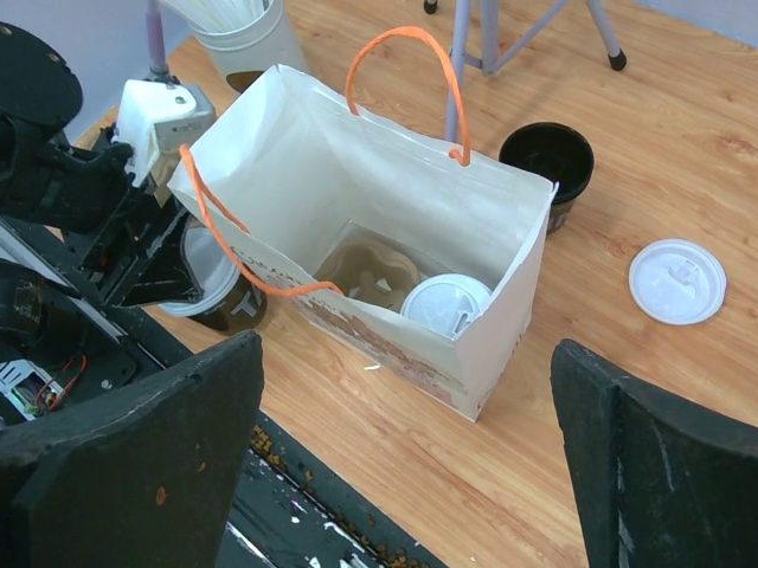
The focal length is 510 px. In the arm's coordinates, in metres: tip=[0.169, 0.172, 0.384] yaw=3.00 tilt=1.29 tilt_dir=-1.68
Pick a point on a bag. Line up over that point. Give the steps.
Bag: at (321, 172)
Going straight down, the gripper lands at: (463, 453)
Offset right in the picture ~ -0.107 m
Offset up in the picture ~ 0.212 m
Picture right, in the arm's axes = (cos(yaw), sin(yaw)) = (cos(3.00), sin(3.00)) = (-0.990, 0.141)
Picture up, in the arm's axes = (-sin(yaw), cos(yaw)) = (-0.141, -0.990)
Move = offset right * picture right + offset up * picture up = -0.107 * (-0.990, 0.141) + 0.212 * (-0.141, -0.990) = (0.076, -0.225) m
Target = tip + move = (0.169, 0.172) + (0.076, -0.225) = (0.245, -0.053) m
Distance to move = sqrt(0.076**2 + (-0.225)**2) = 0.237 m
Already lined up (within 0.02 m)? 0.237 >= 0.02, so no
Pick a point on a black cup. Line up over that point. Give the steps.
Black cup: at (544, 148)
Going straight down, the gripper lands at: (463, 453)
Offset right in the picture ~ 0.093 m
Offset up in the picture ~ 0.286 m
Picture right, in the arm's axes = (cos(yaw), sin(yaw)) = (cos(3.00), sin(3.00)) = (-0.990, 0.141)
Picture up, in the arm's axes = (-sin(yaw), cos(yaw)) = (-0.141, -0.990)
Move = offset right * picture right + offset up * picture up = 0.093 * (-0.990, 0.141) + 0.286 * (-0.141, -0.990) = (-0.132, -0.270) m
Target = tip + move = (0.169, 0.172) + (-0.132, -0.270) = (0.037, -0.098) m
Distance to move = sqrt((-0.132)**2 + (-0.270)**2) = 0.301 m
Already lined up (within 0.02 m)? 0.301 >= 0.02, so no
